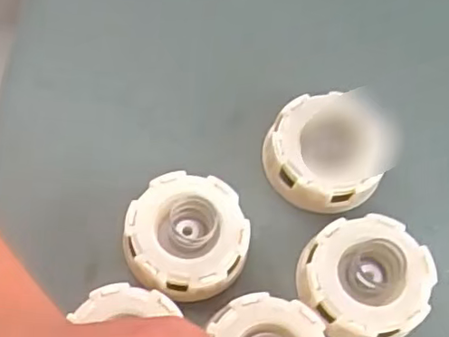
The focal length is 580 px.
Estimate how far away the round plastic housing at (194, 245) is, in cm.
29.0
